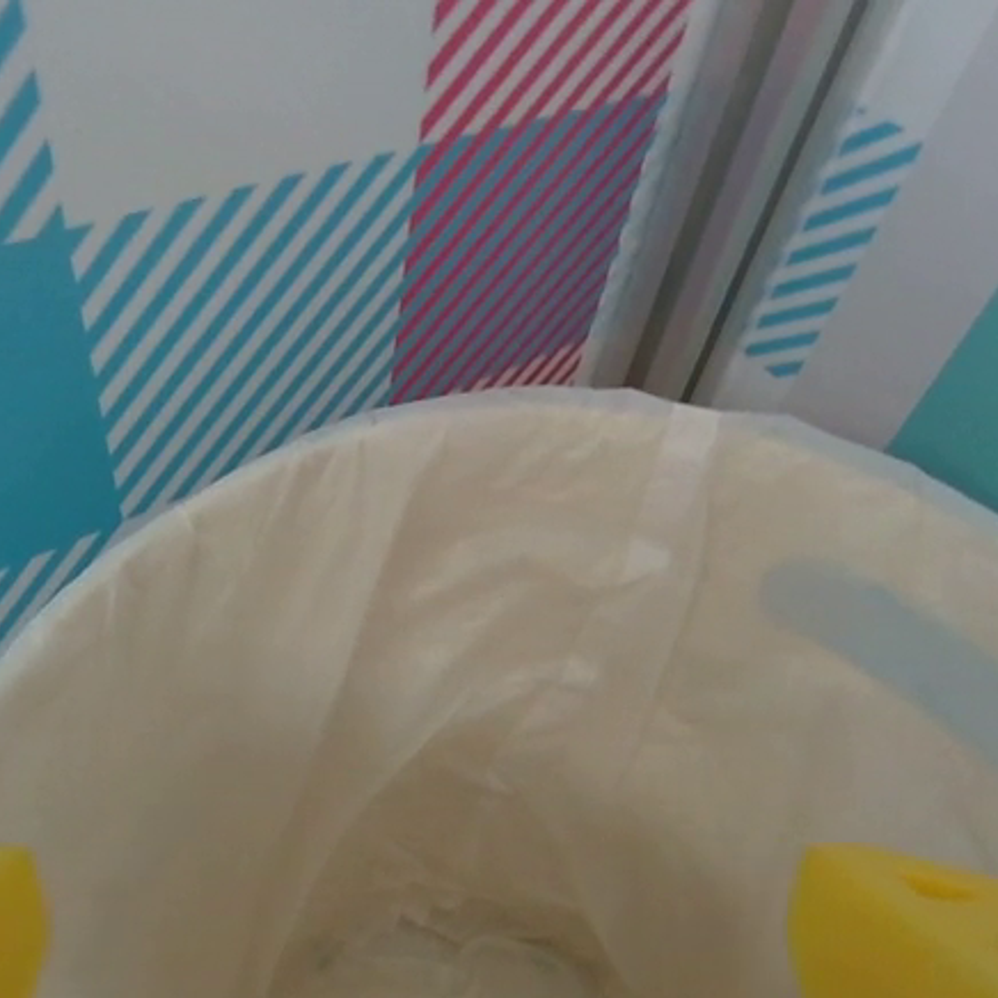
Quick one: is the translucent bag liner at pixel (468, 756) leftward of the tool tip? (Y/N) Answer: N.
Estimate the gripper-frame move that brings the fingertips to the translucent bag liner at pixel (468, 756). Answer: Right by 2.0cm, down by 12.8cm, forward by 18.1cm.
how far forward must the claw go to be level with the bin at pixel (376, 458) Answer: 12.7cm.
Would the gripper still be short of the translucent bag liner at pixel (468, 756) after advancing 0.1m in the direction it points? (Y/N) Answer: Y.
